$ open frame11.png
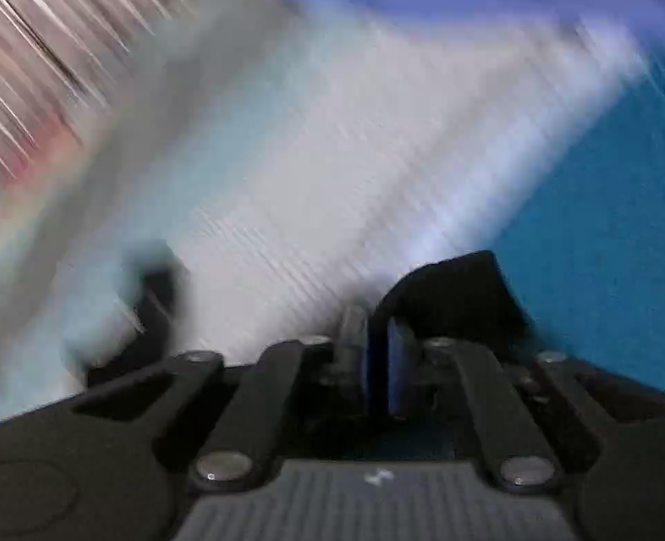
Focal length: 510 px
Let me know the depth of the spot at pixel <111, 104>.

Around 621mm.

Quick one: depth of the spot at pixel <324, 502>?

Around 55mm.

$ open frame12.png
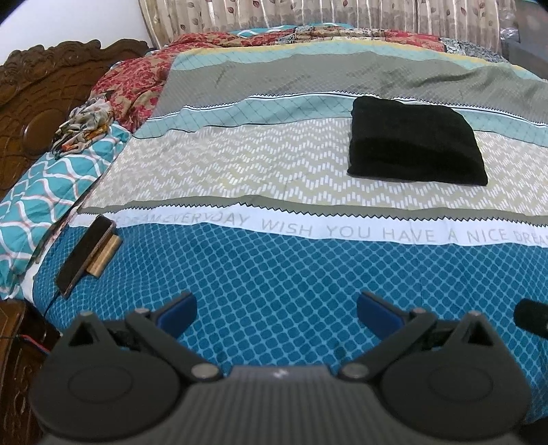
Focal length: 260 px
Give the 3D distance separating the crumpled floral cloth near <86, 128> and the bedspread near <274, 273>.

Around 727mm.

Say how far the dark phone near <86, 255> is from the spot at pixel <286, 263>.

Around 324mm.

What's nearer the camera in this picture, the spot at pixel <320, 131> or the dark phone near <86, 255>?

The dark phone near <86, 255>.

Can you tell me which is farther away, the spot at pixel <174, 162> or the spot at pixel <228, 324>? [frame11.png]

The spot at pixel <174, 162>.

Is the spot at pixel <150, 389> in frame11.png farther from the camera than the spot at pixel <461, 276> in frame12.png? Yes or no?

No.

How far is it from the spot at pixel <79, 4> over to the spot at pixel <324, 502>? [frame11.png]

Around 1298mm.

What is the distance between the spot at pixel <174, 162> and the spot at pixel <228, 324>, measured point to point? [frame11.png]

Around 273mm.

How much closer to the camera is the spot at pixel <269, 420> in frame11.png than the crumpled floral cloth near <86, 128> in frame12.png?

472mm.

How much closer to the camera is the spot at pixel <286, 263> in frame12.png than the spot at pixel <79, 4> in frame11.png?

733mm.

